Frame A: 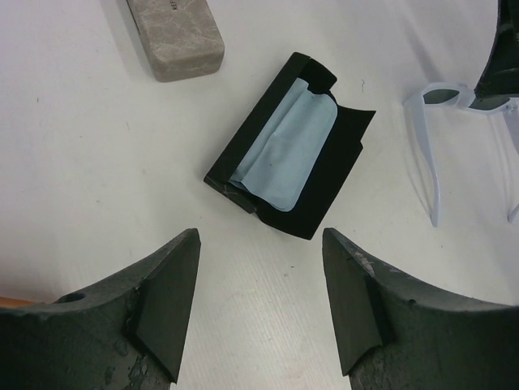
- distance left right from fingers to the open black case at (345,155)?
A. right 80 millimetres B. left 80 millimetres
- A
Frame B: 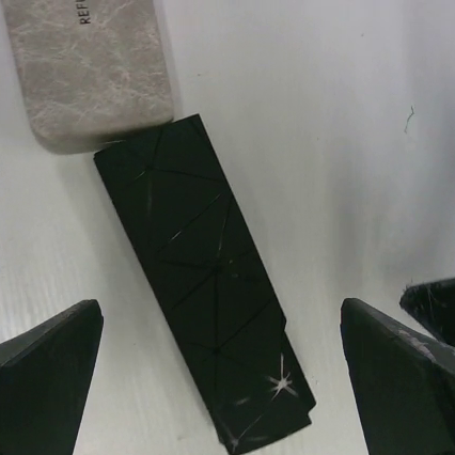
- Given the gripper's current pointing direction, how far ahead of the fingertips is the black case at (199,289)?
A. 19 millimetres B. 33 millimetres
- B
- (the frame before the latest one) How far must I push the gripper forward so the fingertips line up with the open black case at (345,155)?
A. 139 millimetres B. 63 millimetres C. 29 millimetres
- A
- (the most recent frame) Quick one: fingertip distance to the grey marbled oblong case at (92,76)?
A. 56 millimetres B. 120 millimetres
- B
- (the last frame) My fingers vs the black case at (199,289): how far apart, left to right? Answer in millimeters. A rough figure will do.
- left 10 millimetres
